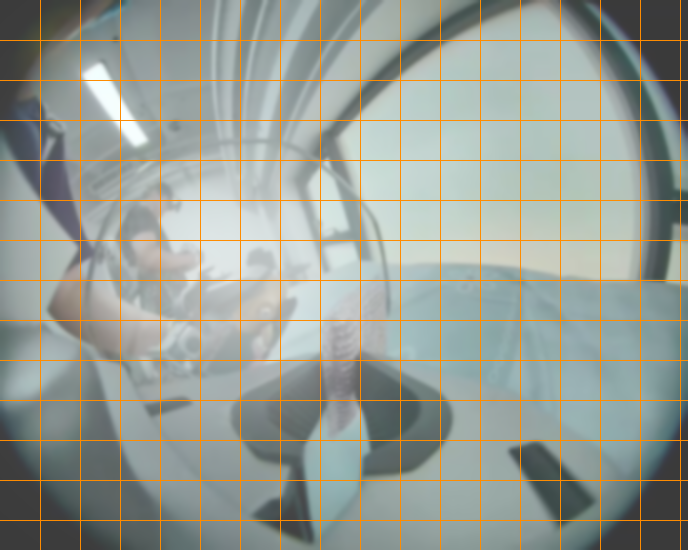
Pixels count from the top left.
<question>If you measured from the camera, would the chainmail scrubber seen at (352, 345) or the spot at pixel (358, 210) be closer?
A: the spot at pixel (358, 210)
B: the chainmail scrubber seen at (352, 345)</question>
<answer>B</answer>
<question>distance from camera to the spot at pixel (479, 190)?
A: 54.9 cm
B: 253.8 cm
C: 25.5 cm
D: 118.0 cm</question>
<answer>A</answer>
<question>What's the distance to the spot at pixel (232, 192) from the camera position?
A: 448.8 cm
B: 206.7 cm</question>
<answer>B</answer>
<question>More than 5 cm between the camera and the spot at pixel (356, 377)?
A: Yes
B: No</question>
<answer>A</answer>
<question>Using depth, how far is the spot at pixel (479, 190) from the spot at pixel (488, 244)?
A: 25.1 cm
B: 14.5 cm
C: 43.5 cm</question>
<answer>A</answer>
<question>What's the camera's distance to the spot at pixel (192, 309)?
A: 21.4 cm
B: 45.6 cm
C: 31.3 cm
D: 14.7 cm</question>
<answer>D</answer>
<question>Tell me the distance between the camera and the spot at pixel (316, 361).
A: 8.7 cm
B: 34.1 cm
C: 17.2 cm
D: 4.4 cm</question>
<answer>A</answer>
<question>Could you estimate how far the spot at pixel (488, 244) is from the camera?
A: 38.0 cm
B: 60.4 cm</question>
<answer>B</answer>
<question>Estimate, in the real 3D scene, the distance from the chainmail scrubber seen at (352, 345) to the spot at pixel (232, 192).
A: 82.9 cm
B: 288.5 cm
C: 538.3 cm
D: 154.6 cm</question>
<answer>B</answer>
